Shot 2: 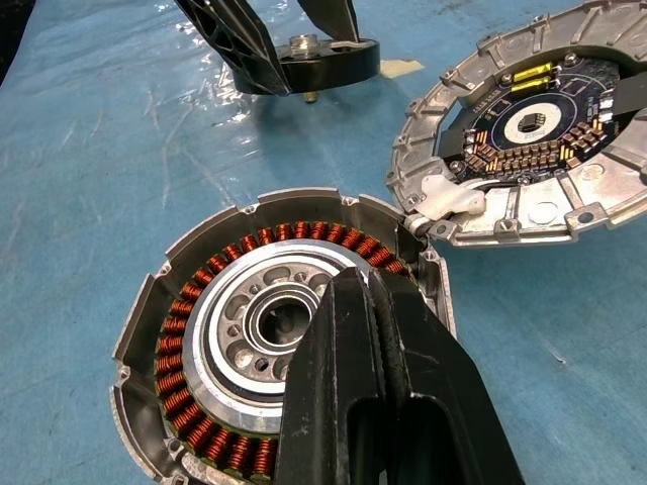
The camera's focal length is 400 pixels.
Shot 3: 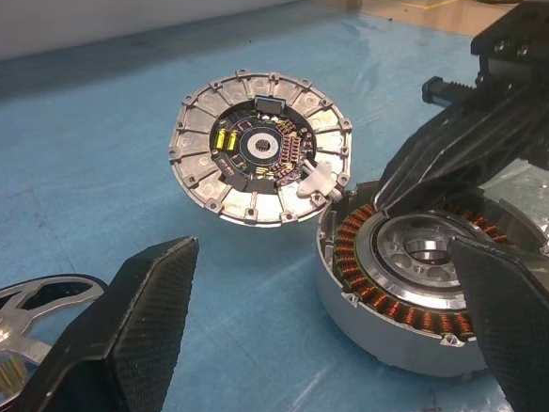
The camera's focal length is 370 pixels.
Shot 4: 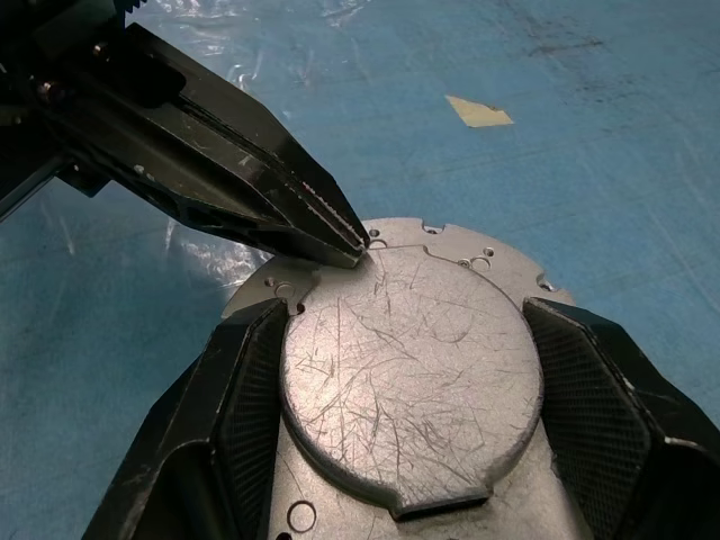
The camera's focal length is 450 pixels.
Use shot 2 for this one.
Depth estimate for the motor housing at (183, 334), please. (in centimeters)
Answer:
12.3 centimetres
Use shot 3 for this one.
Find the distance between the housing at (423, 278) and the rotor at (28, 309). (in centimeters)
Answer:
15.9 centimetres
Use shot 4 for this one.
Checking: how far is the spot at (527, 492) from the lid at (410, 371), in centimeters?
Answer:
2.9 centimetres
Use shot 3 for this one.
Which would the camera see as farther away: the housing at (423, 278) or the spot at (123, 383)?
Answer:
The housing at (423, 278)
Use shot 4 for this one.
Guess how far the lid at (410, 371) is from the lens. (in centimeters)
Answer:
8.8 centimetres
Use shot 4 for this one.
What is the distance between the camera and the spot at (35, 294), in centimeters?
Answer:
15.1 centimetres
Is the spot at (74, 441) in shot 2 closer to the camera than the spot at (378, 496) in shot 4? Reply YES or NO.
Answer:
NO
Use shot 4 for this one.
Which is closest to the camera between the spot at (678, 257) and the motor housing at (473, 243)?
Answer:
The motor housing at (473, 243)
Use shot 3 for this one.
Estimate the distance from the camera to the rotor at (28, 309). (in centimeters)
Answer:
15.1 centimetres
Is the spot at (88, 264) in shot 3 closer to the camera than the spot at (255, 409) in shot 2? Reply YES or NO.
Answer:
NO
